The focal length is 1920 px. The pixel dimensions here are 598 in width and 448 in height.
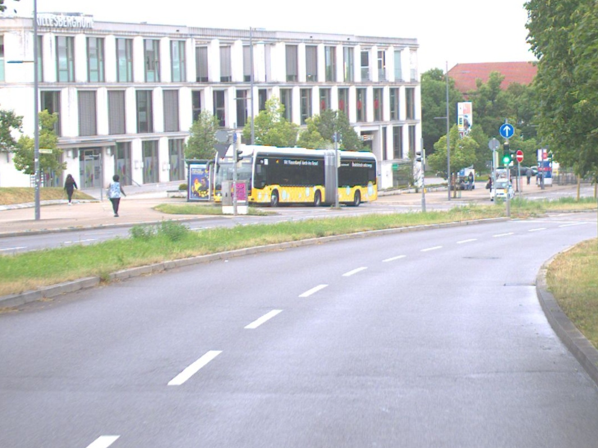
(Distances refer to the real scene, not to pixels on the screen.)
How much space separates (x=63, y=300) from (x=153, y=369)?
29.1ft

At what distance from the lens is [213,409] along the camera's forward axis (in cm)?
1345

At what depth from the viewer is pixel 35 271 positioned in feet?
93.4

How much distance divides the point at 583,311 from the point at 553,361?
4.87m

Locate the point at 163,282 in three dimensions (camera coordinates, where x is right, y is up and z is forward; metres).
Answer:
(-2.07, -0.88, 29.44)

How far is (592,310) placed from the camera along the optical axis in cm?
2191

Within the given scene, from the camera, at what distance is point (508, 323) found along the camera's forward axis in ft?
71.2

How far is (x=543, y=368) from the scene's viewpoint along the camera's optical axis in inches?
651

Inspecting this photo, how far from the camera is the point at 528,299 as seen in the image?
26.3 metres

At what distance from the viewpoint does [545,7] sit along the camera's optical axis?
2378 cm

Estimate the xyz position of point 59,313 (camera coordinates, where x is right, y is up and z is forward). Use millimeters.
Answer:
(-2841, -1058, 22959)

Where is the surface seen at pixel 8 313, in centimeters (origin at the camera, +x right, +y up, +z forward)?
(-337, -104, 2246)

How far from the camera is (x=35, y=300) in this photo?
79.2 feet

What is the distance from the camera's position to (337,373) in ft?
51.8
